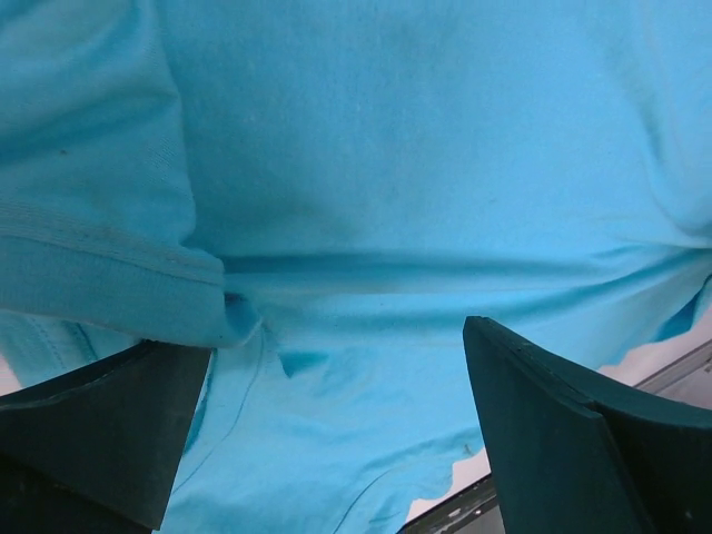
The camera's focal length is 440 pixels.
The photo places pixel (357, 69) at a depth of 5 inches.
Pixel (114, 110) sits 4 inches from the camera.
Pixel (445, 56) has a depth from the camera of 5 inches.
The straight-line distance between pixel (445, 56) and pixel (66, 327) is 6 inches.
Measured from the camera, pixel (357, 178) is 6 inches away.
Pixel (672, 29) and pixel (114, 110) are 8 inches apart.
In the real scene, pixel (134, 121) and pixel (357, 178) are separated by 3 inches, point to point.
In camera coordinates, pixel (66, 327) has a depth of 5 inches.
